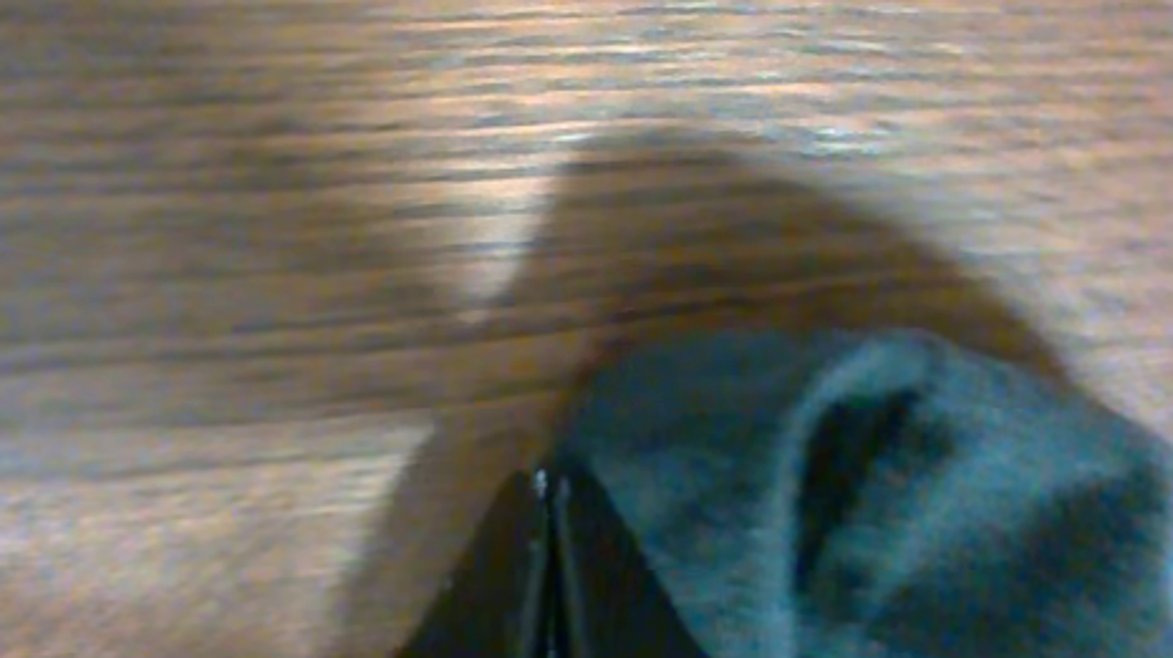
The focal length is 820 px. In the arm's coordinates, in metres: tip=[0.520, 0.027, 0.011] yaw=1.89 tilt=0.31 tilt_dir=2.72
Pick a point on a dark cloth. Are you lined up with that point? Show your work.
Dark cloth: pixel (894, 507)
Where the gripper would land: (521, 450)
Offset right in the image ≈ 0.042 m
Offset up in the image ≈ 0.000 m
Image right, in the arm's axes = (cos(yaw), sin(yaw)) = (cos(1.89), sin(1.89)) = (-0.314, 0.949)
Image up, in the arm's axes = (-sin(yaw), cos(yaw)) = (-0.949, -0.314)
Move = offset right * image right + offset up * image up = 0.042 * (-0.314, 0.949) + 0.000 * (-0.949, -0.314) = (-0.013, 0.040) m
Target = tip + move = (0.520, 0.027) + (-0.013, 0.040) = (0.507, 0.067) m
Distance to move = sqrt((-0.013)^2 + 0.040^2) = 0.042 m
Lined up (within 0.02 m)? 0.042 >= 0.02, so no
